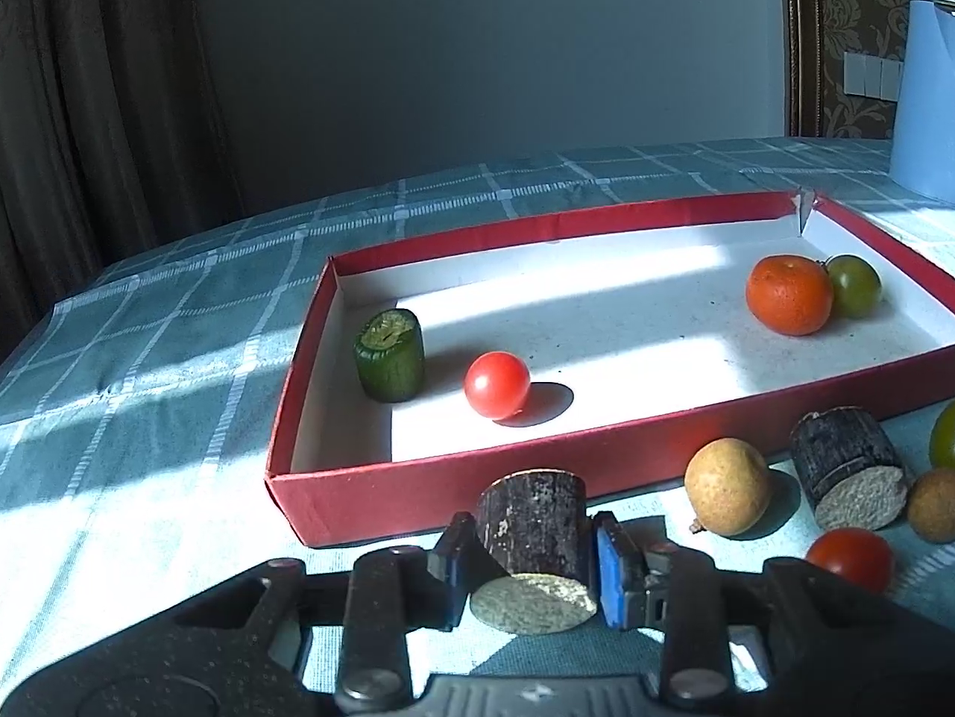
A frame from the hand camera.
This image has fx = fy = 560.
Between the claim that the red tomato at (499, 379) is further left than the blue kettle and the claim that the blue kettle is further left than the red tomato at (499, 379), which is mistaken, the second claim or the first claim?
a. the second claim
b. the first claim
a.
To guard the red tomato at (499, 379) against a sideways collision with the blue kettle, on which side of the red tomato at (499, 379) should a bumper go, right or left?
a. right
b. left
a.
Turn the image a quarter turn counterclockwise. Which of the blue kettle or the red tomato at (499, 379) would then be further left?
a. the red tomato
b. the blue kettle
b.
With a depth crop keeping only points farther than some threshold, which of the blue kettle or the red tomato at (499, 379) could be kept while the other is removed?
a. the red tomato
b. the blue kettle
b.
